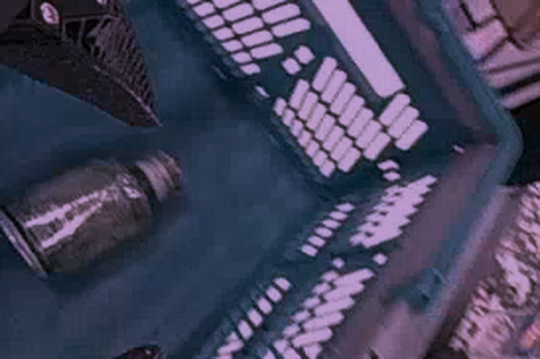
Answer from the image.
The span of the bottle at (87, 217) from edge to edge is 6.2 cm.
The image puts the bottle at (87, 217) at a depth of 30.8 cm.
